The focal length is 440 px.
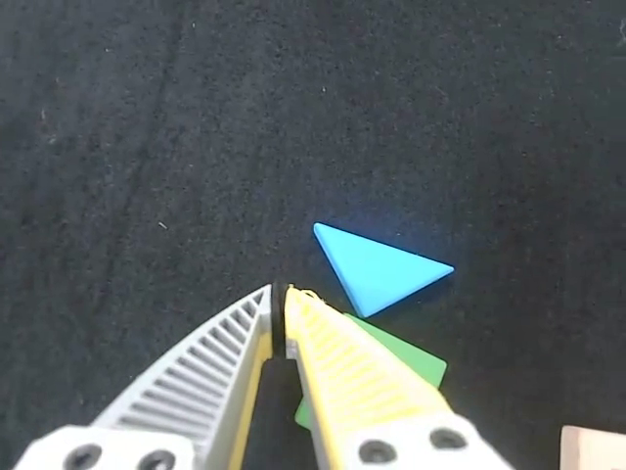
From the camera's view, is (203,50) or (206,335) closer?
(206,335)

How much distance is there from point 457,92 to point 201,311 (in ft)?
0.393

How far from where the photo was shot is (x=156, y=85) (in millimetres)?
161

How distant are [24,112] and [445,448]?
165 millimetres

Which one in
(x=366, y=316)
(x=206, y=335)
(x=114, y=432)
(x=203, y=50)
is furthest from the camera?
(x=203, y=50)

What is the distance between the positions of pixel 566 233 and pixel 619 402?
0.056 m

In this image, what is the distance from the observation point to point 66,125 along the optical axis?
0.510ft

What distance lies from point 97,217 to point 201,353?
7.4 cm

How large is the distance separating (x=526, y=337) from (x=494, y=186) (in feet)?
0.169

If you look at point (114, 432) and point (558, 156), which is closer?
point (114, 432)

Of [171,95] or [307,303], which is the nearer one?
[307,303]

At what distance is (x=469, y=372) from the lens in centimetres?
14.0

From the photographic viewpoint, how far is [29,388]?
134mm

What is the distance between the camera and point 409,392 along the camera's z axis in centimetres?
8.7

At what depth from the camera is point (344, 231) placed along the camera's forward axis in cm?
15.0

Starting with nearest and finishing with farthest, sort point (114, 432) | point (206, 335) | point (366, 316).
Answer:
point (114, 432) < point (206, 335) < point (366, 316)

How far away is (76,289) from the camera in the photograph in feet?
0.465

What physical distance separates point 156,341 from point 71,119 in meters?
0.083

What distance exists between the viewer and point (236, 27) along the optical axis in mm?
168

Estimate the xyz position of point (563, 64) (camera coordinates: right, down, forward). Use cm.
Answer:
(9.9, -6.3, 17.0)

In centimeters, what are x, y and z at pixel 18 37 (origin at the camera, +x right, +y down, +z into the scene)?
(-10.5, -7.1, 16.4)

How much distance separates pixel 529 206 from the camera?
0.508 ft

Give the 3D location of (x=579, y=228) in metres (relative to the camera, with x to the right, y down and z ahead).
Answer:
(0.095, 0.000, 0.153)
